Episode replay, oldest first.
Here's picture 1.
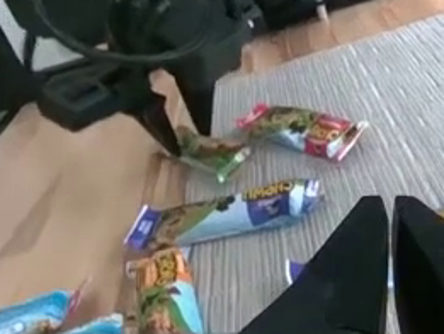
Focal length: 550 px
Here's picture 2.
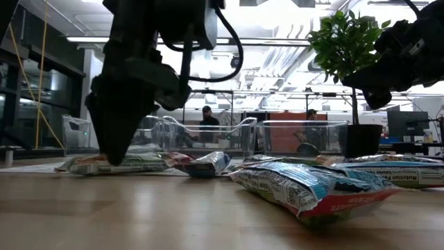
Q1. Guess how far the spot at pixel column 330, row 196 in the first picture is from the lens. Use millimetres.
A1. Roughly 379 mm from the viewpoint.

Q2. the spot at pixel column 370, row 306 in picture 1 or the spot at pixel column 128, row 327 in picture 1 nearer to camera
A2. That's the spot at pixel column 370, row 306 in picture 1.

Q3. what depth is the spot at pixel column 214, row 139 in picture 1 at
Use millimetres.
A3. 495 mm.

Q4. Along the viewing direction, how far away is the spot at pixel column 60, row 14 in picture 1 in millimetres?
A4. Somewhere near 341 mm.

